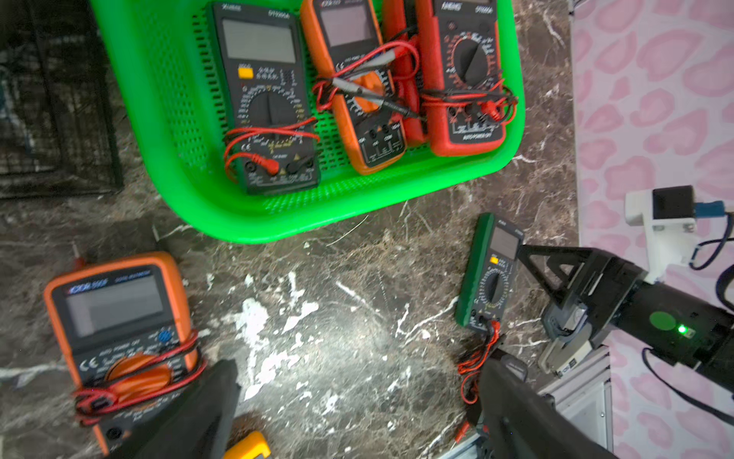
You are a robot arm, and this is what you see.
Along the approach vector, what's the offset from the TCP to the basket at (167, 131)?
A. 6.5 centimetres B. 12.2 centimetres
B.
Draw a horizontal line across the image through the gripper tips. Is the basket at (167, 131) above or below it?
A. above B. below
A.
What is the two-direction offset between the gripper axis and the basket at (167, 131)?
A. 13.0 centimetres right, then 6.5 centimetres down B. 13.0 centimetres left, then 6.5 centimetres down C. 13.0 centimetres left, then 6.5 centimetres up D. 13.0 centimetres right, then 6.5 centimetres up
C.
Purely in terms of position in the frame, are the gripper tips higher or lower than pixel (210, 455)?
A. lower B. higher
B.
